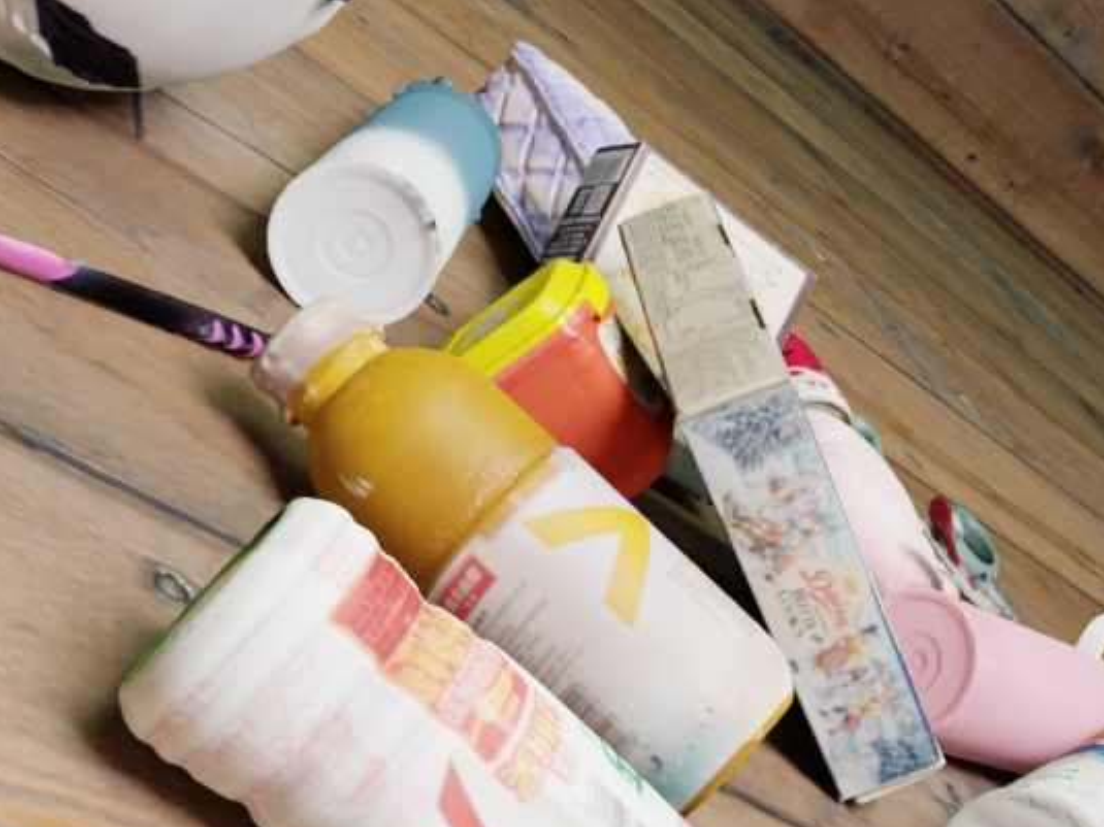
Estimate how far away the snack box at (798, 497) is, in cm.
73.4
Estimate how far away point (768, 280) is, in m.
0.826
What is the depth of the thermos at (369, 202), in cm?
79.0
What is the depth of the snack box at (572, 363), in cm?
70.1
